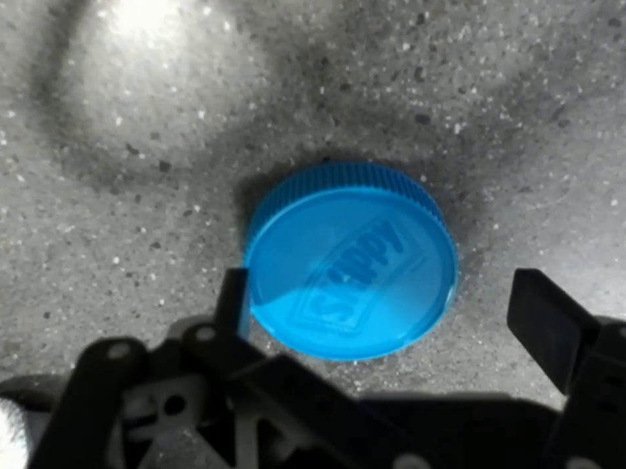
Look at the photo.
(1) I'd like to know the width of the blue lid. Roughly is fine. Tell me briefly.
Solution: Roughly 7 centimetres.
